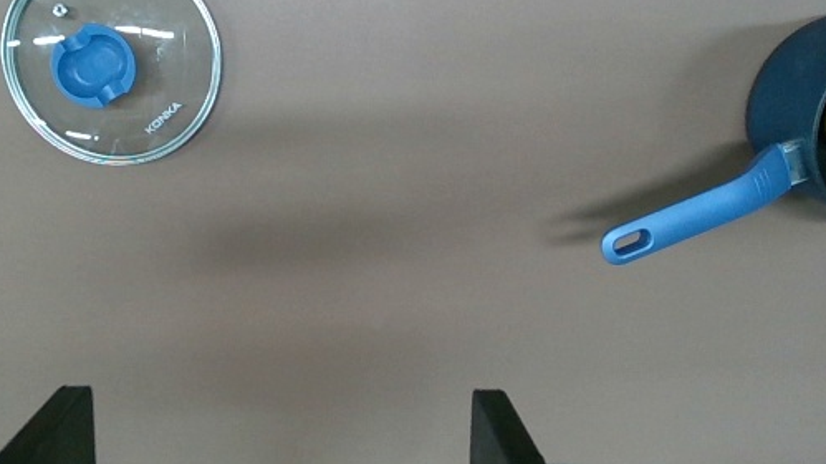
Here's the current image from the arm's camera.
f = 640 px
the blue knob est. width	60 millimeters
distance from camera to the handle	471 millimeters
